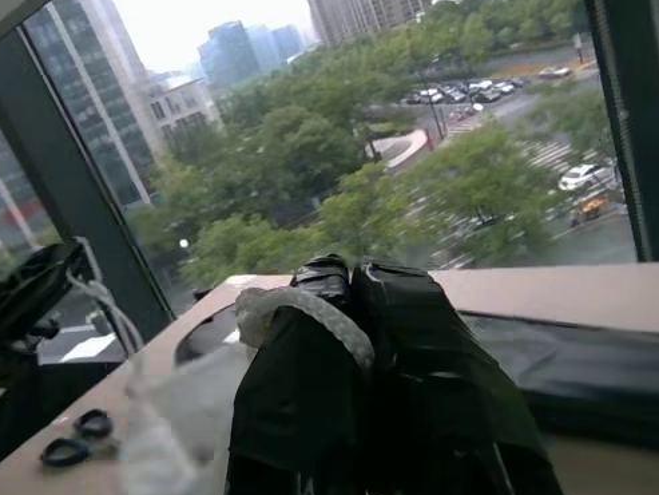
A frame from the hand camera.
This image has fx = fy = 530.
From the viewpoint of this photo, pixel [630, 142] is 0.790 m away.
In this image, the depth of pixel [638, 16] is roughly 0.707 m.
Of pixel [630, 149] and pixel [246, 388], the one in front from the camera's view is pixel [246, 388].
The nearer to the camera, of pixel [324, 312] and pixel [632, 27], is pixel [324, 312].
